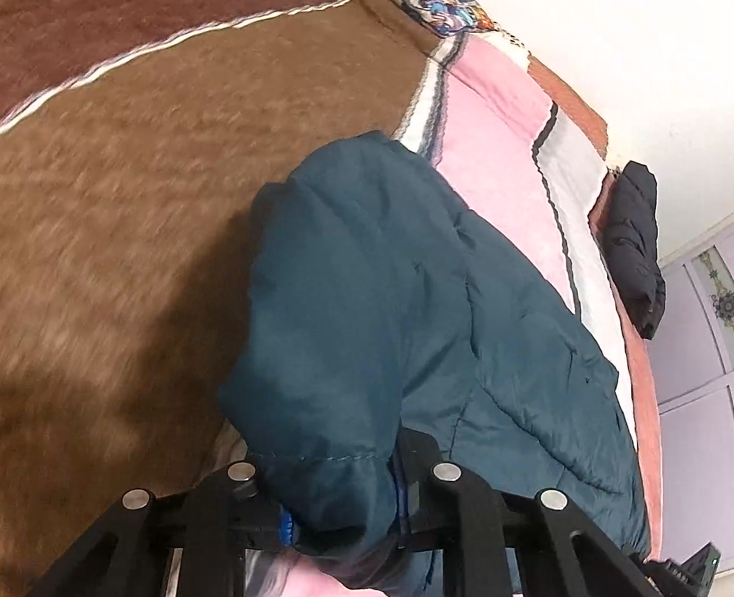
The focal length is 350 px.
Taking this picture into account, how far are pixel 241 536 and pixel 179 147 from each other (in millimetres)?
259

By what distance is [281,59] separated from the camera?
0.360 metres

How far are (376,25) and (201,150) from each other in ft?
2.585

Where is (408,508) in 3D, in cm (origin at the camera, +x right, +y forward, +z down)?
(1.0, 6.7, 4.5)

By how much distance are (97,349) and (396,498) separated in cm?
16.4

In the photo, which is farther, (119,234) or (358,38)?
(358,38)

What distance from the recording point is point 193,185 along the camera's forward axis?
0.713 feet

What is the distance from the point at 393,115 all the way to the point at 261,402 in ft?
1.529

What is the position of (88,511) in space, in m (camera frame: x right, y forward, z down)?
(-0.133, 0.107, 0.101)

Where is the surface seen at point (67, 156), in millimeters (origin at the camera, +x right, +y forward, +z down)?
(-204, 164, -104)

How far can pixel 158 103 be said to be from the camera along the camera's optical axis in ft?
0.742

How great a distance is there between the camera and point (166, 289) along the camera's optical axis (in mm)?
179

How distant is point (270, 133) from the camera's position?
0.285 m

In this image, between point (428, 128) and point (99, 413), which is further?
point (428, 128)

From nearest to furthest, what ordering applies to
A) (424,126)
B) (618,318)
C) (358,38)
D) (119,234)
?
(119,234) → (424,126) → (358,38) → (618,318)

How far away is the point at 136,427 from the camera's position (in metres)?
0.141

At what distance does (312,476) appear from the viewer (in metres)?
0.073

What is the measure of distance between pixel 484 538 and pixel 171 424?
0.518ft

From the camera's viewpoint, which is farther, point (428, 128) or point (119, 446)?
point (428, 128)

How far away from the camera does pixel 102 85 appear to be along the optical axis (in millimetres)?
199

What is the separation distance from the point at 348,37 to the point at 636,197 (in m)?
1.109

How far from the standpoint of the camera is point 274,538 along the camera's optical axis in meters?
0.060

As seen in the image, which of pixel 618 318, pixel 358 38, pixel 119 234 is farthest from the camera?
pixel 618 318
